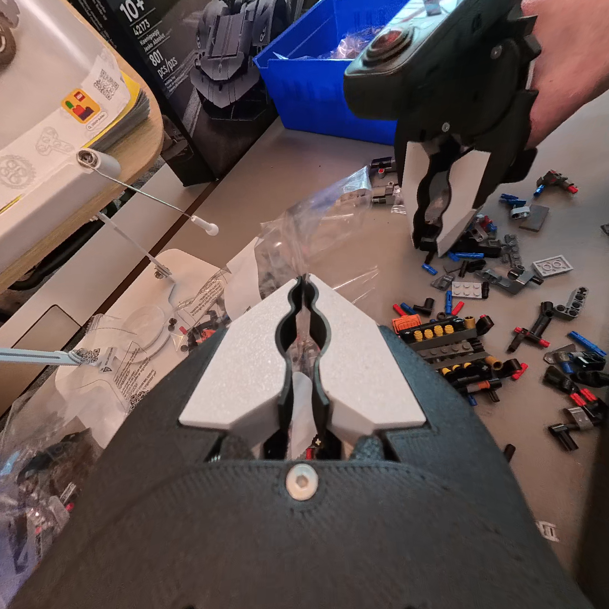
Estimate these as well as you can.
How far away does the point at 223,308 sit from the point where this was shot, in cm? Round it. 28
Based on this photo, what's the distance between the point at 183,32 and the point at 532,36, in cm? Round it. 38
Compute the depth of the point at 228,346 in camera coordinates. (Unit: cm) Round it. 9
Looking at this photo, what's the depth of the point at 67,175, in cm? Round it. 16
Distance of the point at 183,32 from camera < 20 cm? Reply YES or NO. NO.
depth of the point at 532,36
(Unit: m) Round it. 0.14
